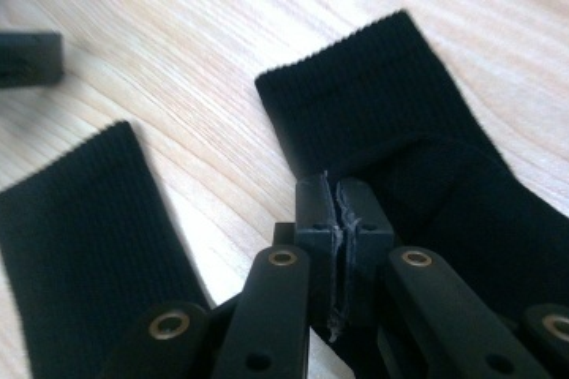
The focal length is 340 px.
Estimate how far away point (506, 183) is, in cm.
10.3
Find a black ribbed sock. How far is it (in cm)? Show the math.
Pixel: (94, 256)
Edge pixels: (13, 290), (168, 222)
Size in the image = sqrt((168 - 13)^2 + (290 - 222)^2) = 169 px
Actual size: about 7.3 cm
Distance from the camera = focal length * actual size / size in the image = 340 * 7.3 / 169 = 14.7 cm
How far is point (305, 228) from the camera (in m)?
0.081
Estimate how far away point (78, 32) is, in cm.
17.6
